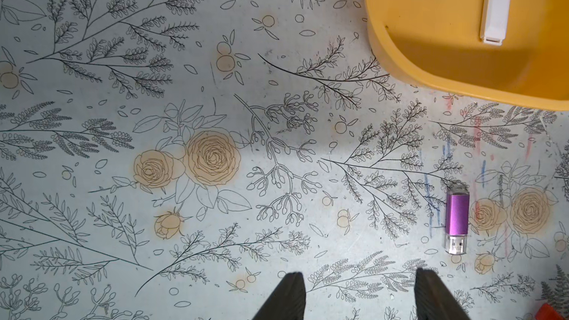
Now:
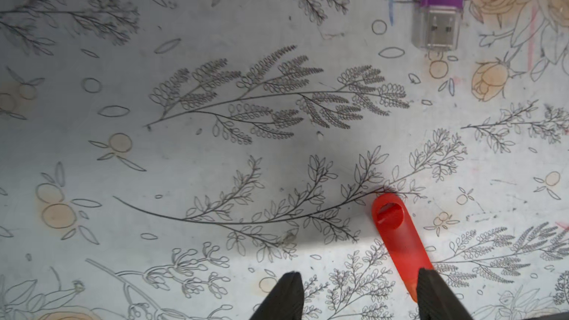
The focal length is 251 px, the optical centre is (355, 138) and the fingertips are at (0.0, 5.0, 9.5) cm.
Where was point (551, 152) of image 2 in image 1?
[525, 301]
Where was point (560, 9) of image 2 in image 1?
[520, 225]
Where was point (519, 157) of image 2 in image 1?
[506, 305]
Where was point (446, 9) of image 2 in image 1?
[459, 235]
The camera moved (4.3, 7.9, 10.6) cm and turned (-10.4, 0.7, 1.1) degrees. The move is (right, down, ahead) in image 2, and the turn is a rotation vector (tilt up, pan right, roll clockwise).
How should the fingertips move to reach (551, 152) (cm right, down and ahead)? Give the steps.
In image 1: (525, 301)
Lens distortion: small, but non-square pixels can throw off triangulation
Estimated depth ≈ 12.7 cm
Right of the camera = (x - centre x) * depth / focal length = (551 - 355) * 12.7 / 251 = 9.9 cm
Down from the camera = (y - centre y) * depth / focal length = (152 - 138) * 12.7 / 251 = 0.7 cm
From the fingertips = (right, down, depth) - fingertips = (9.9, 0.7, 12.7) - (0.0, 5.0, 9.5) = (9.9, -4.3, 3.2) cm
Between the fingers? no
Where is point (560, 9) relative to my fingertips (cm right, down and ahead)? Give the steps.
In image 1: (520, 225)
Lens distortion: small, but non-square pixels can throw off triangulation
Estimated depth ≈ 11.0 cm
Right of the camera ≈ 9.0 cm
Down from the camera ≈ -5.3 cm
From the fingertips = (right, down, depth) - fingertips = (9.0, -5.3, 11.0) - (0.0, 5.0, 9.5) = (9.0, -10.3, 1.5) cm
Between the fingers? no
